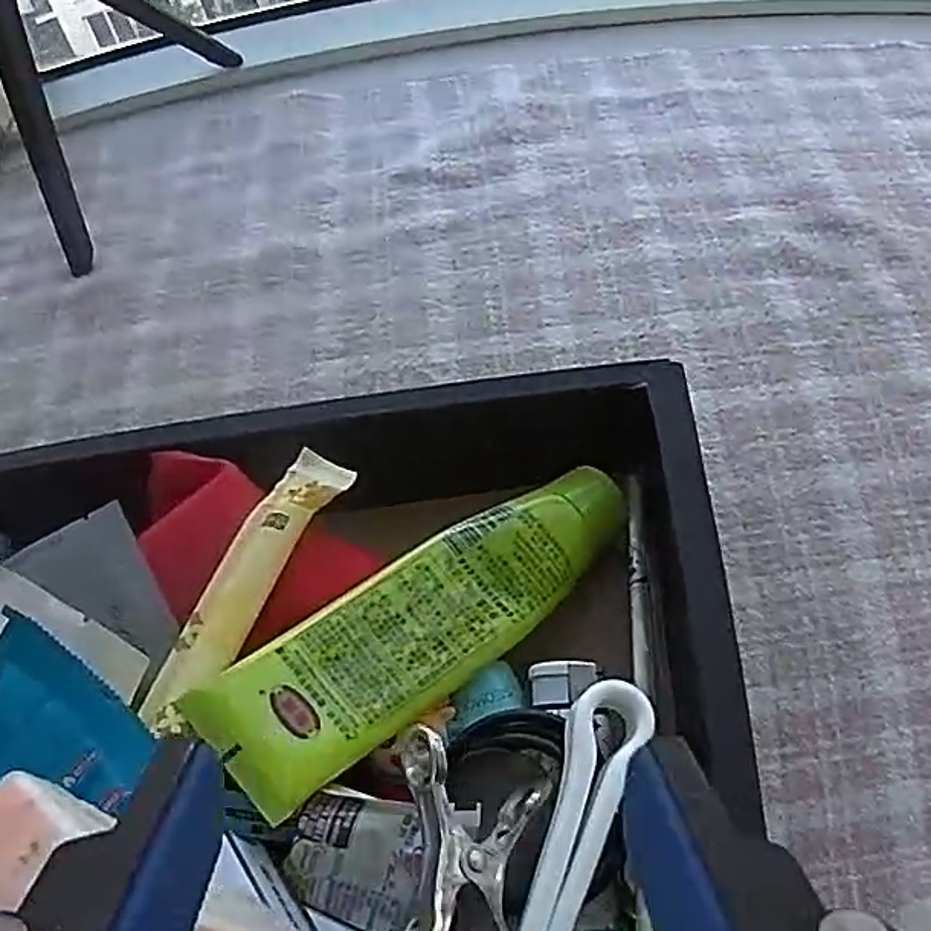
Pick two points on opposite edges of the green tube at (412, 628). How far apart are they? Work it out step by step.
Actual size ≈ 4.2 cm
Edge pixels: (372, 576), (459, 690)
Size in pixels = sqrt((459 - 372)^2 + (690 - 576)^2) = 143 px
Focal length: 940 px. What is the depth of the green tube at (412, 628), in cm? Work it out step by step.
Distance from the camera = focal length * actual size / size in pixels = 940 * 4.2 / 143 = 27.6 cm
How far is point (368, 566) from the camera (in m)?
0.289
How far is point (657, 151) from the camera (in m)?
0.413
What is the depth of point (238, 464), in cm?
31.4
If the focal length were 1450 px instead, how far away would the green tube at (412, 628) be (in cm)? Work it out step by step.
Distance from the camera = focal length * actual size / size in pixels = 1450 * 4.2 / 143 = 42.6 cm
